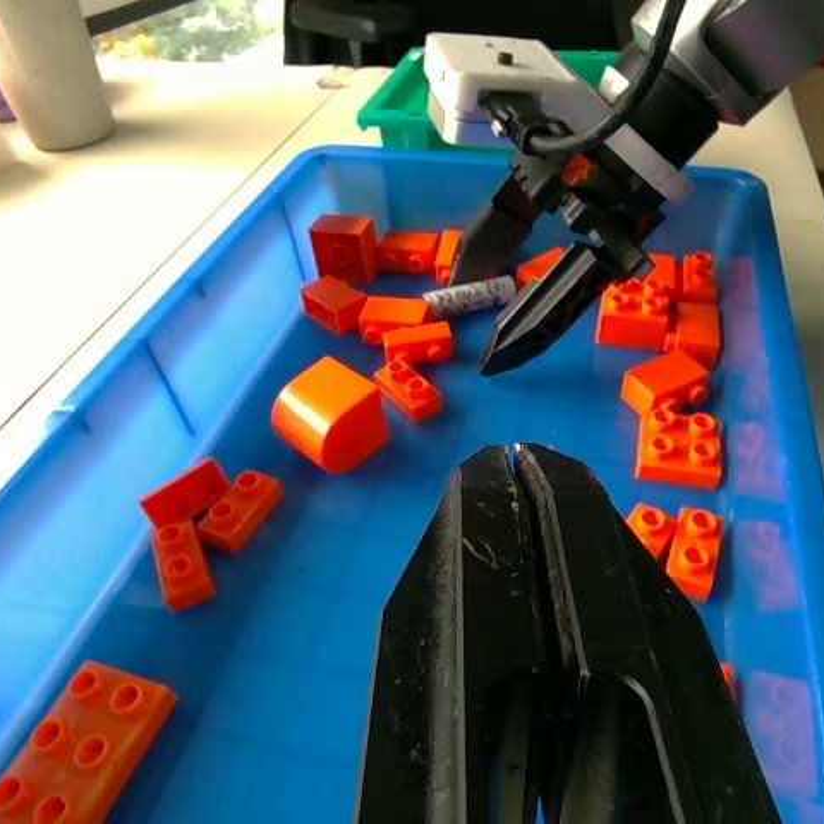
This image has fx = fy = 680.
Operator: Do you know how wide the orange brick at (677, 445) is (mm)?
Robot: About 29 mm
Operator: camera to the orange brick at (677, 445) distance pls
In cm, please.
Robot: About 25.5 cm
